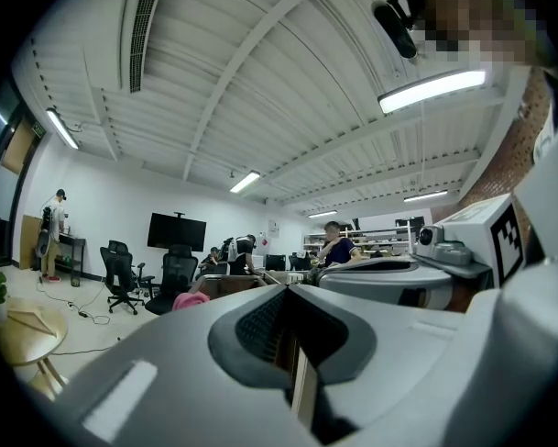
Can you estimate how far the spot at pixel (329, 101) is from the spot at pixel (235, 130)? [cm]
About 155.2 cm.
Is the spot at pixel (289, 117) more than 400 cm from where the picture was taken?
No.
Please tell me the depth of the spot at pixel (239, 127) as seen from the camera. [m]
About 1.915 m.
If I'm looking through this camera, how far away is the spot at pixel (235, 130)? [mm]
About 1994 mm.
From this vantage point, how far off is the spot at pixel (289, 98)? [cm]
About 141.4 cm.
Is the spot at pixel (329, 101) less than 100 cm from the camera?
No.
